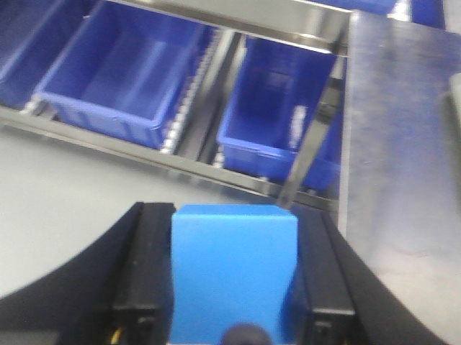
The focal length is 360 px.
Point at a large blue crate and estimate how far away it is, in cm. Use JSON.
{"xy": [116, 84], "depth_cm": 119.3}
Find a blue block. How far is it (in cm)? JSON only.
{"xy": [234, 251], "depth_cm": 9.6}
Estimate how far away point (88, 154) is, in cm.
130.6
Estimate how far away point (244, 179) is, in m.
1.040
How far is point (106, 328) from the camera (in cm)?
7.5
